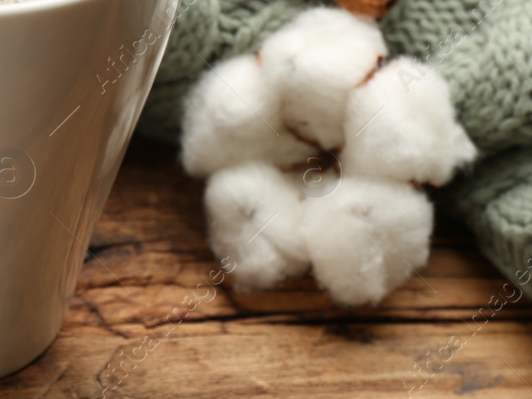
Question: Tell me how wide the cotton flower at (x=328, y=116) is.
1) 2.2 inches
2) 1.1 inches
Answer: 1

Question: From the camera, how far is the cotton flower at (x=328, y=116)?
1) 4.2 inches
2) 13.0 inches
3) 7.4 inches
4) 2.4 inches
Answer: 2

